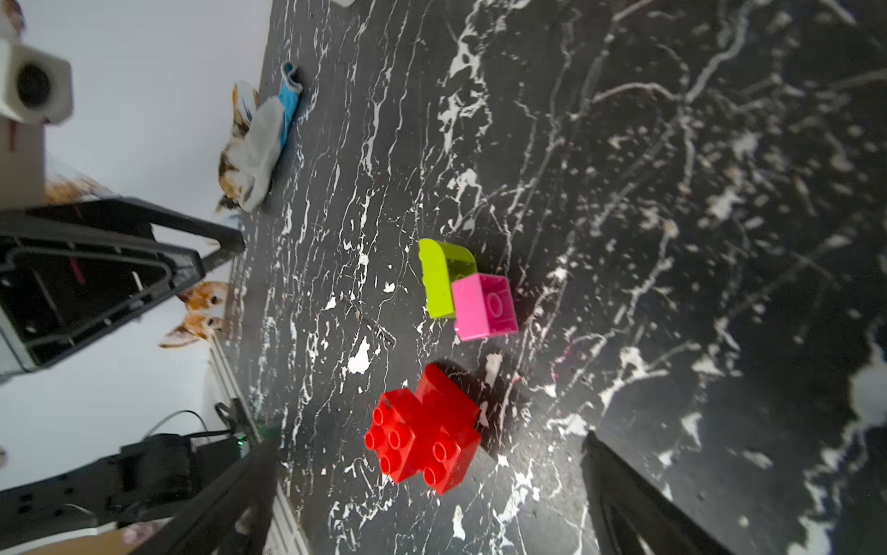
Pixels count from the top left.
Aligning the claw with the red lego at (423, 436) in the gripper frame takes 1cm left and 5cm down.
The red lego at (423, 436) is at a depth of 16cm.
